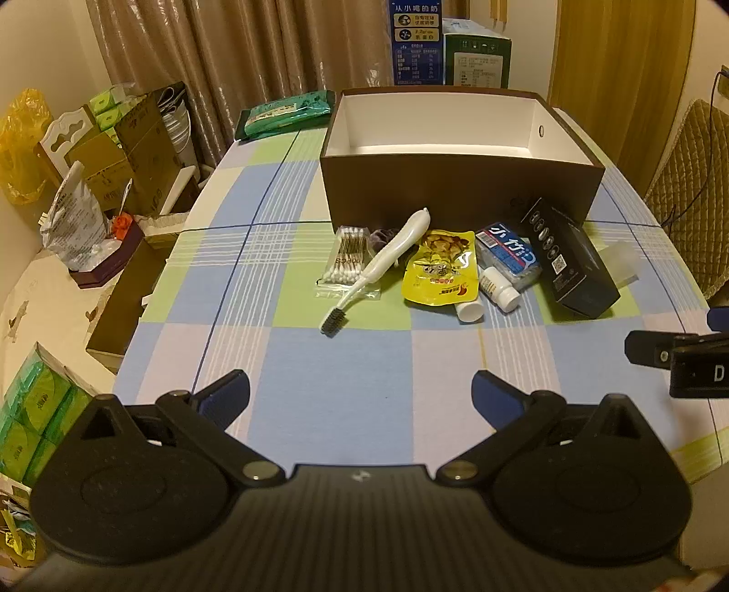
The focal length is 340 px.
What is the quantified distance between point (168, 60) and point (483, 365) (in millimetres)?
1866

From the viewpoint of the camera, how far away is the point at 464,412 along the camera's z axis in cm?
27.8

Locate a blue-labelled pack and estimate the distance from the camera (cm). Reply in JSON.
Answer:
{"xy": [508, 254], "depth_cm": 35.4}

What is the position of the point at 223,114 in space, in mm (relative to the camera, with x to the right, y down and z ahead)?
(-693, -894, 1465)

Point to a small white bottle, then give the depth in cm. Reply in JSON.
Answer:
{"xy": [499, 286], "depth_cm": 33.3}

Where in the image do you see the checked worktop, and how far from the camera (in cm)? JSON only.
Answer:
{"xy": [318, 410], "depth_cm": 29.4}

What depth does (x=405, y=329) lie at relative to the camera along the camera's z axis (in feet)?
1.116

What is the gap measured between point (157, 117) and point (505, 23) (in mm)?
1361

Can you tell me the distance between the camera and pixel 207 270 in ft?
1.385

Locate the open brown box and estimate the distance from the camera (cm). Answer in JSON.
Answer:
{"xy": [460, 181], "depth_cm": 35.3}

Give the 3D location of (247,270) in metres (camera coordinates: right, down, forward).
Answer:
(-0.143, -0.026, 0.416)

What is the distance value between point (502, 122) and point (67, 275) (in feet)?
4.451

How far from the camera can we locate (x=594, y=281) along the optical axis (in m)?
0.273

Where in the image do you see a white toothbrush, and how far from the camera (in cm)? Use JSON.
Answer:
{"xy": [382, 262], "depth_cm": 35.4}

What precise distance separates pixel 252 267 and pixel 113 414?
1.187 feet

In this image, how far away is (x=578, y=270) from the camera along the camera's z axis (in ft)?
0.914

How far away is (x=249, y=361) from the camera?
33.1 cm

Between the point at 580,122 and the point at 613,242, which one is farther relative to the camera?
the point at 580,122

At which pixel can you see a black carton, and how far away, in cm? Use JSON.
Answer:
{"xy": [569, 259], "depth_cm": 29.3}

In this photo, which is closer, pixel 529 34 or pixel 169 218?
pixel 529 34

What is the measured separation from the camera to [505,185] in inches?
13.77

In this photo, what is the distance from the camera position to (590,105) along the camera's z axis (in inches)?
25.87

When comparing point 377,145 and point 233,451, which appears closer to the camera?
point 233,451
